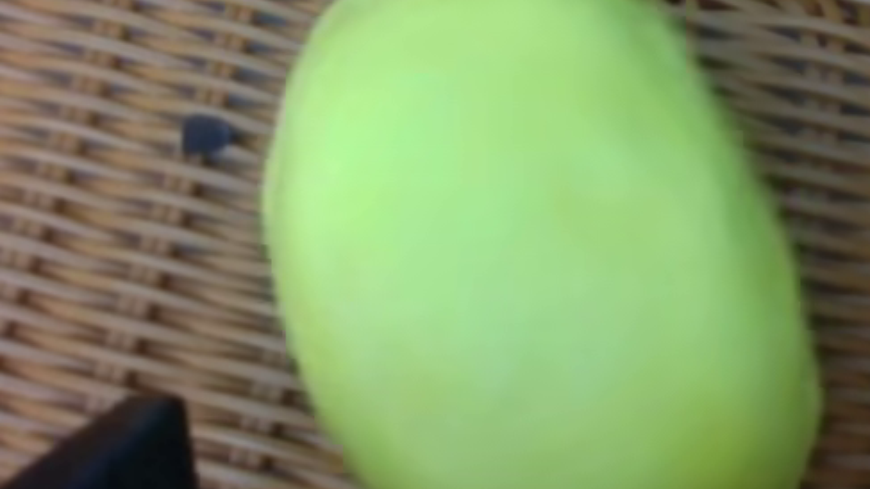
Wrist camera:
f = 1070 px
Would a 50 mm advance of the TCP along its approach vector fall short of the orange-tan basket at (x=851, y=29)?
yes
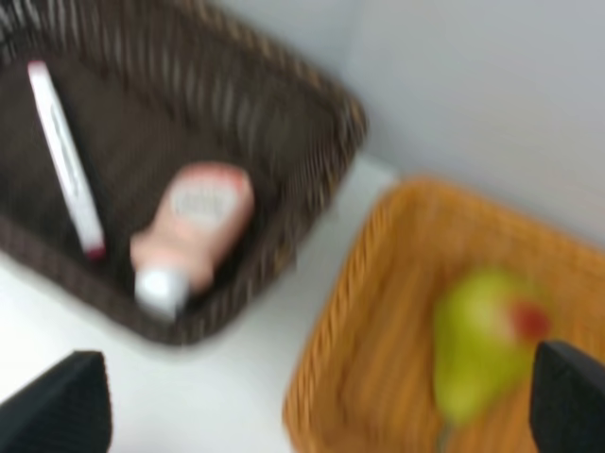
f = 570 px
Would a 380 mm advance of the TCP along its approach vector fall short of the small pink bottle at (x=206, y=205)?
no
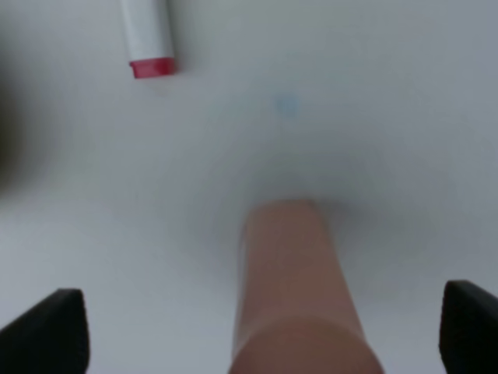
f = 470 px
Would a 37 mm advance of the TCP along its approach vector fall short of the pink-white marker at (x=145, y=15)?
yes
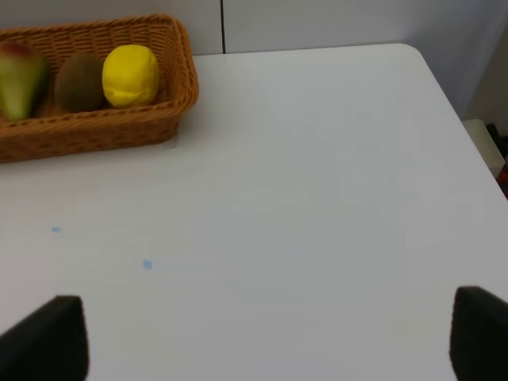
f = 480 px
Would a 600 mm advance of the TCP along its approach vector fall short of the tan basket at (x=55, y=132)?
no
